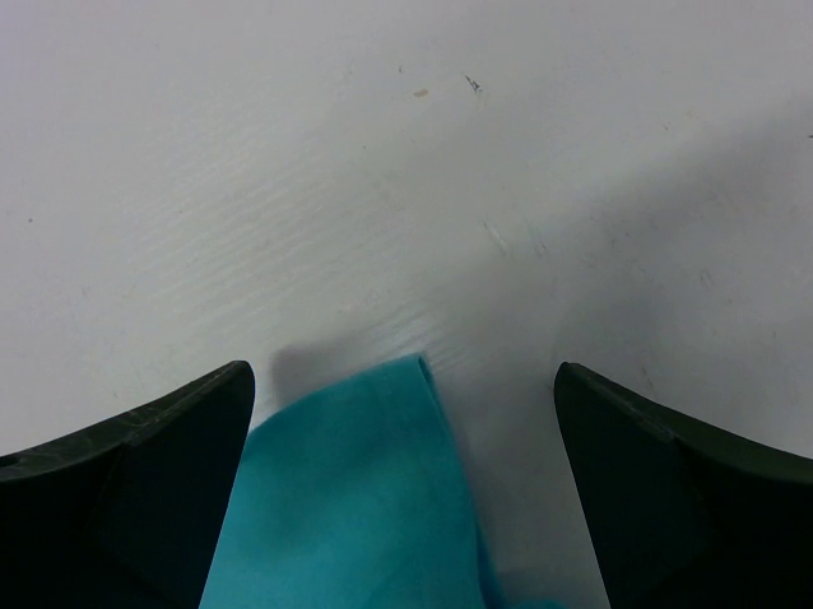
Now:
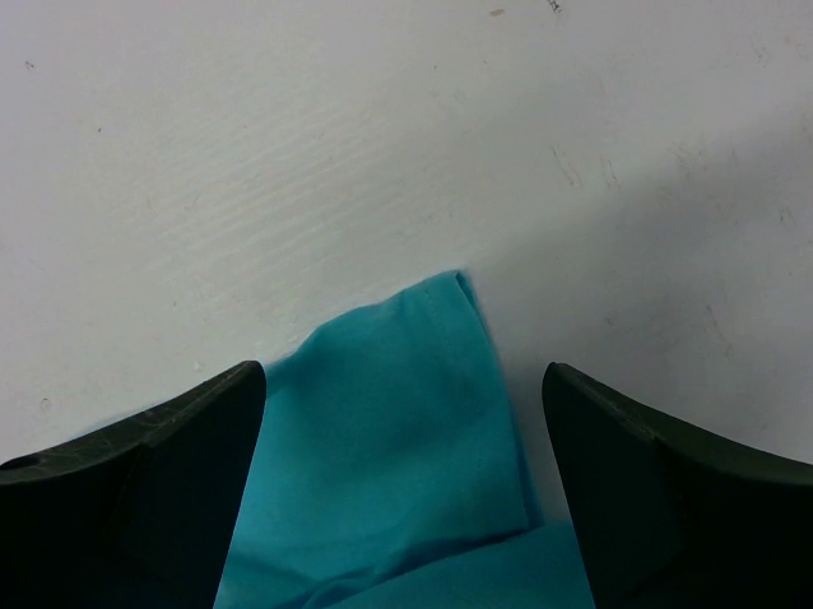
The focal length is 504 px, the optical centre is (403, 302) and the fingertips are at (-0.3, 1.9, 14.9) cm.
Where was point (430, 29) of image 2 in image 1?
[358, 111]
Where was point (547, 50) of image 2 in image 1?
[472, 127]
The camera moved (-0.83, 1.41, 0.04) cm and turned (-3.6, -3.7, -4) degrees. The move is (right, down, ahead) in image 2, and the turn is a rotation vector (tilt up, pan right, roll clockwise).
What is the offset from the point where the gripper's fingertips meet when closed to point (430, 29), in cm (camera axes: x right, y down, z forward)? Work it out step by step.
Same point in image 1: (358, 111)
Lens distortion: small
Corrected for the turn = (358, 111) rotated by (3.6, 3.7, 4) degrees = (405, 73)
Shift in y = 73 - 29 = 44 px
Pixels from centre = 73 - 302 = -229 px
Depth = (focal length * move down - pixels from centre * move ahead) / shift = (504 * 1.41 - (-229) * 0.04) / 44 = (710.64 - (-9.16)) / 44 = 719.8 / 44 = 16.4 cm
Right of the camera = (x - centre x) * depth / focal length = (430 - 403) * 16.4 / 504 = 0.9 cm
Down from the camera = (y - centre y) * depth / focal length = (29 - 302) * 16.4 / 504 = -8.9 cm
Offset = (right, down, depth) - fingertips = (0.9, -8.9, 16.4) - (-0.3, 1.9, 14.9) = (1.2, -10.8, 1.5) cm
Between the fingers? no
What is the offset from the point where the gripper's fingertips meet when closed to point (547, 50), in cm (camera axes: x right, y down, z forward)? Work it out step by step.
Same point in image 1: (472, 127)
Lens distortion: small
Corrected for the turn = (472, 127) rotated by (3.6, 3.7, 4) degrees = (521, 95)
Shift in y = 95 - 50 = 45 px
Pixels from centre = 95 - 302 = -207 px
Depth = (focal length * move down - pixels from centre * move ahead) / shift = (504 * 1.41 - (-207) * 0.04) / 45 = (710.64 - (-8.28)) / 45 = 718.92 / 45 = 16.0 cm
Right of the camera = (x - centre x) * depth / focal length = (547 - 403) * 16.0 / 504 = 4.6 cm
Down from the camera = (y - centre y) * depth / focal length = (50 - 302) * 16.0 / 504 = -8.0 cm
Offset = (right, down, depth) - fingertips = (4.6, -8.0, 16.0) - (-0.3, 1.9, 14.9) = (4.9, -9.9, 1.1) cm
Between the fingers? no
